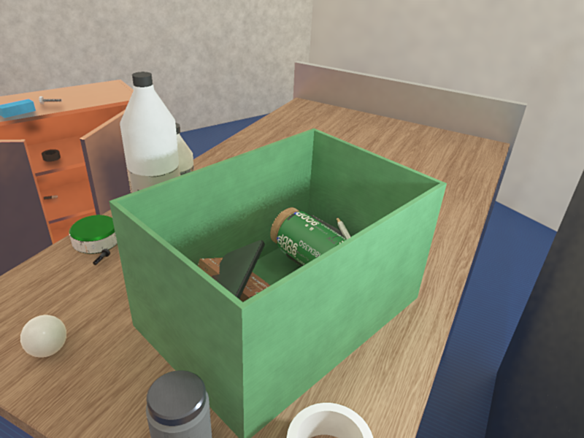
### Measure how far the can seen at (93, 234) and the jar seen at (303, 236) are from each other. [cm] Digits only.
39.7

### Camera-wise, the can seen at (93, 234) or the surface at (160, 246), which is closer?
surface at (160, 246)

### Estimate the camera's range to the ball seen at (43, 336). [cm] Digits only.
63.2

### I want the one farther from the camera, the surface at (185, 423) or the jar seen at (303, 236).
jar seen at (303, 236)

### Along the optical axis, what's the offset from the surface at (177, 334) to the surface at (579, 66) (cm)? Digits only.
171.8

